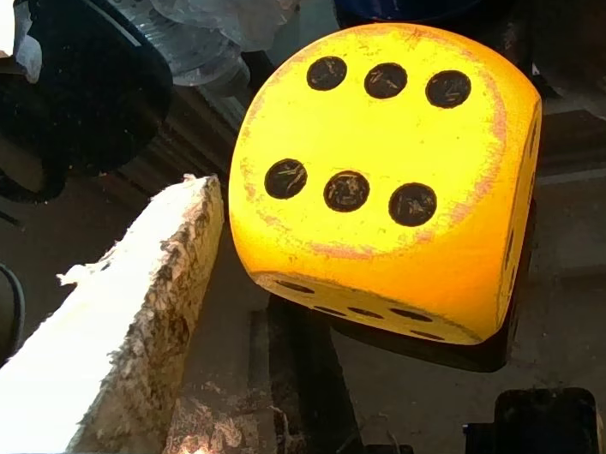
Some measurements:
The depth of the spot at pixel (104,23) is 224 mm.
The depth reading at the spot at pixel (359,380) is 131 mm.
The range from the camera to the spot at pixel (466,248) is 88 mm.
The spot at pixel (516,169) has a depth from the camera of 90 mm.
